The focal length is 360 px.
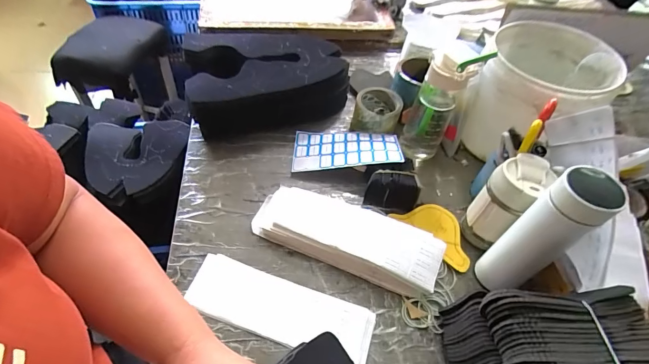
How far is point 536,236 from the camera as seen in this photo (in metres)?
0.465

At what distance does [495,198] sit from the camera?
54.7 centimetres

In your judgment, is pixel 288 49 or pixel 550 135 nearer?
pixel 550 135

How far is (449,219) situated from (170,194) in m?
0.533

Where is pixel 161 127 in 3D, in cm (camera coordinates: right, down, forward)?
(-37.4, -12.4, 80.5)

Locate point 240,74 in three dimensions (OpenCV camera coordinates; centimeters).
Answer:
(-16.4, -20.8, 69.8)

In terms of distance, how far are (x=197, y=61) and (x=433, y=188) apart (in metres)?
0.527

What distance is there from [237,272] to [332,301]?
149 millimetres

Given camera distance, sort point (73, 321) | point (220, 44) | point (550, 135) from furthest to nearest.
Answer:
point (220, 44) → point (550, 135) → point (73, 321)

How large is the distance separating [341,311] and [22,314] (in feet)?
1.296

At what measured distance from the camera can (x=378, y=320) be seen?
20.58 inches

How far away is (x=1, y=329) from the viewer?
0.578 feet

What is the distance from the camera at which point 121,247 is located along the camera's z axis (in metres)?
0.320

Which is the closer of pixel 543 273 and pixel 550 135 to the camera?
pixel 543 273

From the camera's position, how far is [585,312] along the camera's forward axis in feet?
1.245

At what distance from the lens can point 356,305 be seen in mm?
528

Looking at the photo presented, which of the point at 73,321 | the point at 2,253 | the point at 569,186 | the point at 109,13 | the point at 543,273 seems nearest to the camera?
the point at 2,253

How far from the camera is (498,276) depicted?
54.0 cm

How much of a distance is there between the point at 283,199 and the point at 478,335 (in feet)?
1.120

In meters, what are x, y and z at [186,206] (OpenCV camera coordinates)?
(-0.236, 0.043, 0.599)

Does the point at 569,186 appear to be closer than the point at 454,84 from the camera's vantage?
Yes

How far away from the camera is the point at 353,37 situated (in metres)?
0.938

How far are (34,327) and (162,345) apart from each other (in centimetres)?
10.0
